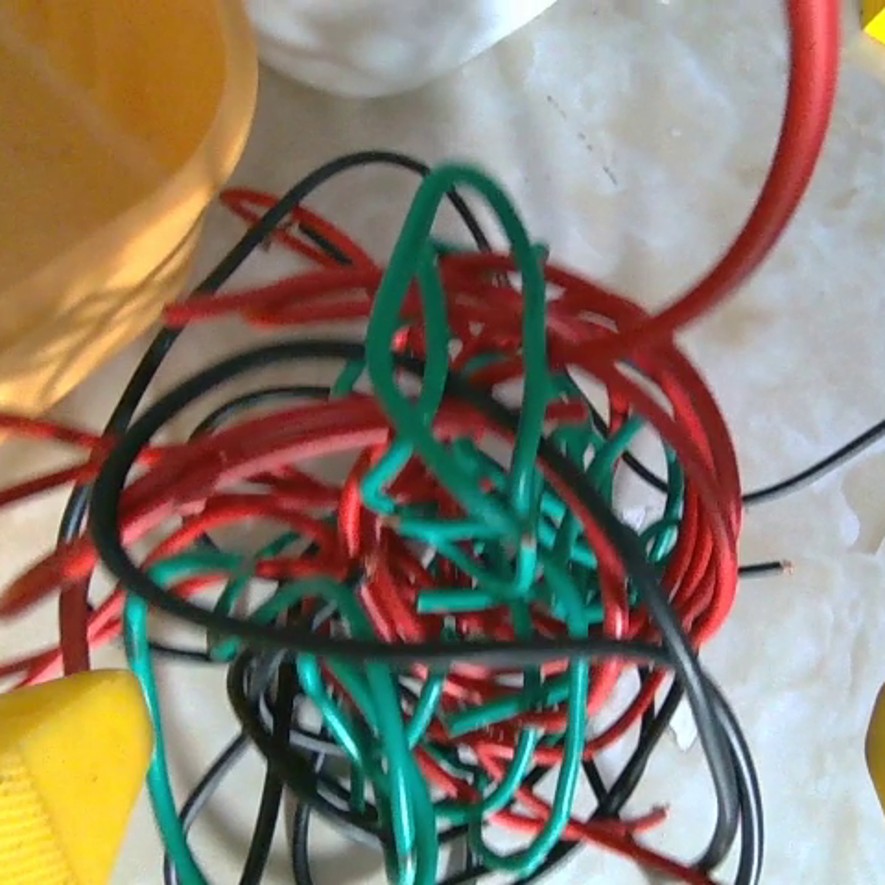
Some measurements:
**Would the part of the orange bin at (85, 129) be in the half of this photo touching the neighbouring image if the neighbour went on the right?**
no

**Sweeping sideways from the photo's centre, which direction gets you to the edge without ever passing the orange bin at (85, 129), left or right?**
right

